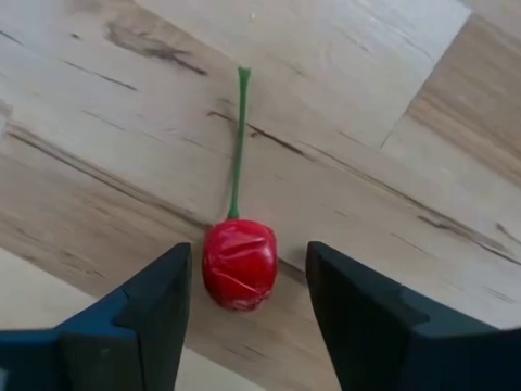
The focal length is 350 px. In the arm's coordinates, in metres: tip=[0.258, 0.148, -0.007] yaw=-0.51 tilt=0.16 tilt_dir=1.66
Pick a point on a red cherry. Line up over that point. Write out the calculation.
Red cherry: pixel (239, 264)
Where the gripper would land: (255, 256)
Offset right in the picture ≈ -0.004 m
Offset up in the picture ≈ 0.001 m
Picture right, in the arm's axes = (cos(yaw), sin(yaw)) = (cos(-0.51), sin(-0.51)) = (0.873, -0.488)
Picture up, in the arm's axes = (-sin(yaw), cos(yaw)) = (0.488, 0.873)
Move = offset right · picture right + offset up · picture up = -0.004 · (0.873, -0.488) + 0.001 · (0.488, 0.873) = (-0.003, 0.003) m
New position = tip + move = (0.258, 0.148) + (-0.003, 0.003) = (0.255, 0.151) m
Length of the move = √((-0.003)² + 0.003²) = 0.004 m
Lined up already (within 0.02 m)? 0.004 < 0.02, so yes
